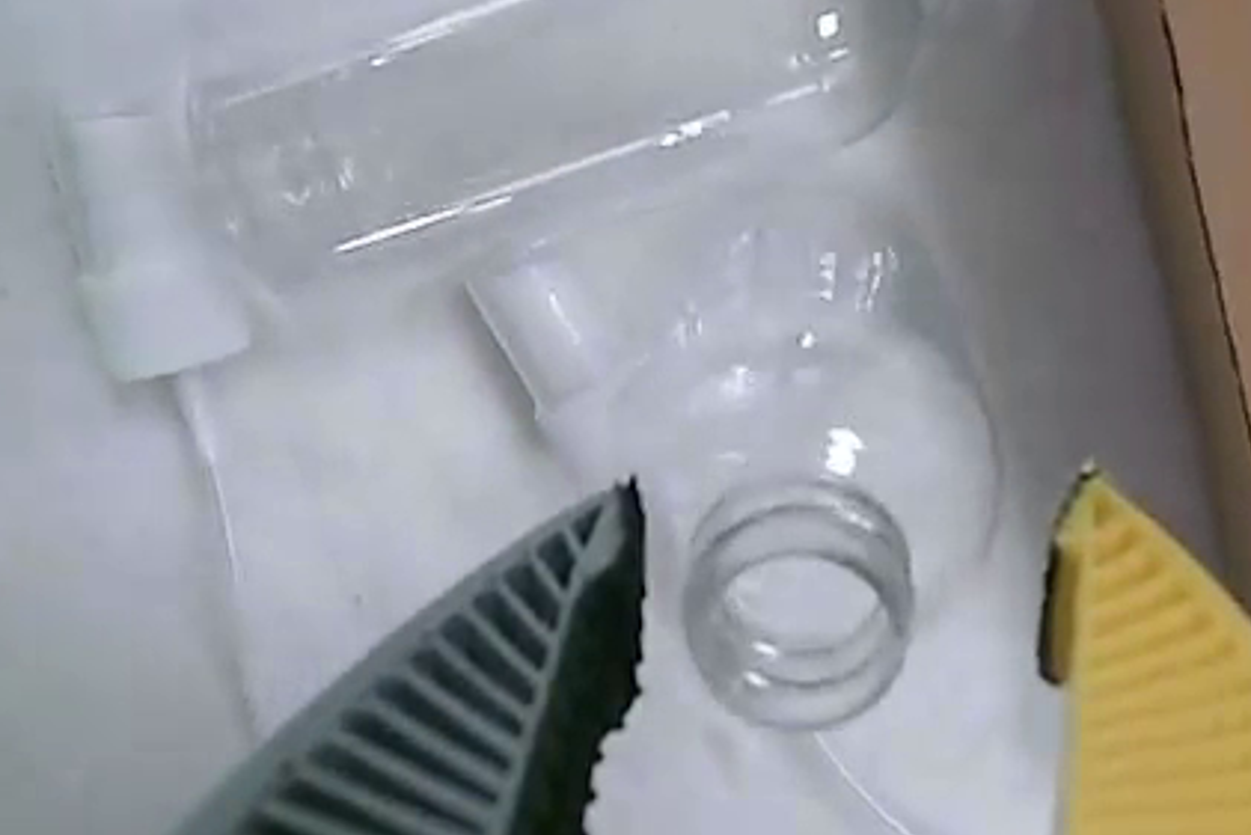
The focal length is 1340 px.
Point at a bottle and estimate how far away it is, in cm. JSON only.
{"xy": [785, 390], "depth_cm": 22.6}
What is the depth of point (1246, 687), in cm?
10.1
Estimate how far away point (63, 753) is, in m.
0.248
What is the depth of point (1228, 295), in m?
0.217
